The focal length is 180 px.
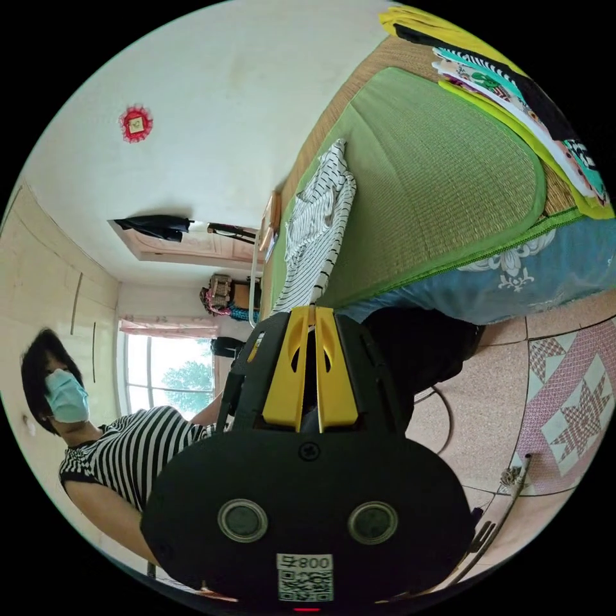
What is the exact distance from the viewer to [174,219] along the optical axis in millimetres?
1168

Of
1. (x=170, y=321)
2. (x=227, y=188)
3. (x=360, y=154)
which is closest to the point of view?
(x=360, y=154)

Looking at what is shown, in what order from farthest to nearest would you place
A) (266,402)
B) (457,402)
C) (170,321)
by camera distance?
(170,321) → (457,402) → (266,402)

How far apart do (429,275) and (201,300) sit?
3041 mm

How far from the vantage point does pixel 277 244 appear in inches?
41.99

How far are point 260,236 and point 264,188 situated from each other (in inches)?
14.72

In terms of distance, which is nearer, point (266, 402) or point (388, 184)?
point (266, 402)

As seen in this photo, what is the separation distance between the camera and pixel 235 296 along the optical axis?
2583 mm

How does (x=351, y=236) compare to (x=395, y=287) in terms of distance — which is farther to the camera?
(x=351, y=236)

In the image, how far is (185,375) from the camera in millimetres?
2785

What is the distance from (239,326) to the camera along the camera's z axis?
3.143 meters

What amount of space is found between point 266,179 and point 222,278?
179.2 cm

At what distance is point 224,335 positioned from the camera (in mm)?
3000

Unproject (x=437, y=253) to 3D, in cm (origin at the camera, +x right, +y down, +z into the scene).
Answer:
(16.1, -7.8, 19.1)

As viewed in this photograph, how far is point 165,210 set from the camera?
1077mm

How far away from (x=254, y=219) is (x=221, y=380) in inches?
107.73

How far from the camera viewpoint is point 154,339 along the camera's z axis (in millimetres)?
2581

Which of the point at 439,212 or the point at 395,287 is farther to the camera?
the point at 395,287

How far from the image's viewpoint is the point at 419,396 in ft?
2.216

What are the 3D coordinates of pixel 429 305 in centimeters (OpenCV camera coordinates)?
(18.7, -1.5, 25.1)

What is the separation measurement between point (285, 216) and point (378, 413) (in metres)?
1.088

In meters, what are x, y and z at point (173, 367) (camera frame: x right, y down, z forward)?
(-2.568, 0.992, 2.701)

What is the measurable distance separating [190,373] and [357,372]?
3732mm
